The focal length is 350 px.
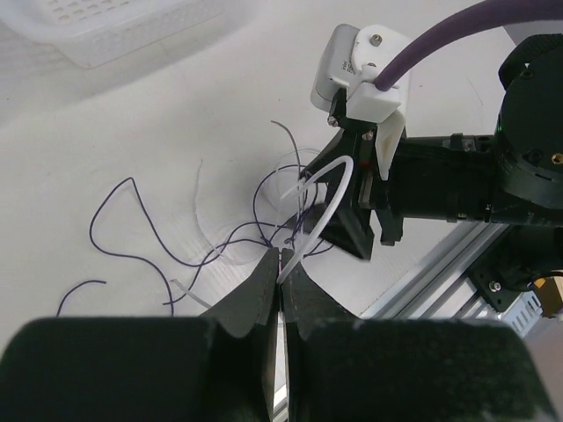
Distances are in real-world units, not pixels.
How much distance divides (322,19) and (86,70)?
29.8 cm

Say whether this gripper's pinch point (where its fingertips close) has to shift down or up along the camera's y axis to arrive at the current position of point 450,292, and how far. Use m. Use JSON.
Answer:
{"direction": "down", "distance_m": 0.071}

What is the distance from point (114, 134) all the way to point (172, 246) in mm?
131

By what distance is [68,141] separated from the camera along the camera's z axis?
1.114 ft

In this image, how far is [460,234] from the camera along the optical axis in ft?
1.440

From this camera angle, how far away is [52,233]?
12.66 inches

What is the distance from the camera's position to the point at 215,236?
0.358 meters

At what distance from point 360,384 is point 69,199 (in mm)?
366

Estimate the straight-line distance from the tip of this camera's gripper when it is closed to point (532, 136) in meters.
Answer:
0.135

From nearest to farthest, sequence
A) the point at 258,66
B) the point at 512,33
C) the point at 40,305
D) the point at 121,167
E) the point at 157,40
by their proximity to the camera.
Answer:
the point at 40,305, the point at 121,167, the point at 157,40, the point at 258,66, the point at 512,33

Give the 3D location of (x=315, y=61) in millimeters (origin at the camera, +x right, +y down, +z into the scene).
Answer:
(56, -204, 430)

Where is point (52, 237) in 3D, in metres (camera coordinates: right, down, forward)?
(-0.205, 0.015, 0.321)

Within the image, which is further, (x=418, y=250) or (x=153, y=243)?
(x=418, y=250)

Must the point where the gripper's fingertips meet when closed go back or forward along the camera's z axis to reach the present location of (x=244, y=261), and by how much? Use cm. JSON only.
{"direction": "forward", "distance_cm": 21.1}

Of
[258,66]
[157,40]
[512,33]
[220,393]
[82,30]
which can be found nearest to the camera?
[220,393]

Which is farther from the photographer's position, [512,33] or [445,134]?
[512,33]

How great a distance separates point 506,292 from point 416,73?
1.043 ft

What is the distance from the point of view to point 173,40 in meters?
0.387

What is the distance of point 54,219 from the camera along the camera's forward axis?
0.324m

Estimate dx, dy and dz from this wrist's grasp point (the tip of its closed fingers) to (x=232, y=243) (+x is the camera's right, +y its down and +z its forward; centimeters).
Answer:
(-4.0, 0.6, 21.2)

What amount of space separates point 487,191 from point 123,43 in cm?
35.5

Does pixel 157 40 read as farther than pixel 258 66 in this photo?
No

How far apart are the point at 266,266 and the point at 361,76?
110 mm

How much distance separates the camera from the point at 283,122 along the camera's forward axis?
1.321 ft

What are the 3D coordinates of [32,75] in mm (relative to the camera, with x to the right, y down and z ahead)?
(-240, -148, 342)

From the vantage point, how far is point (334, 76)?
7.34 inches

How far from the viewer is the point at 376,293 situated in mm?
392
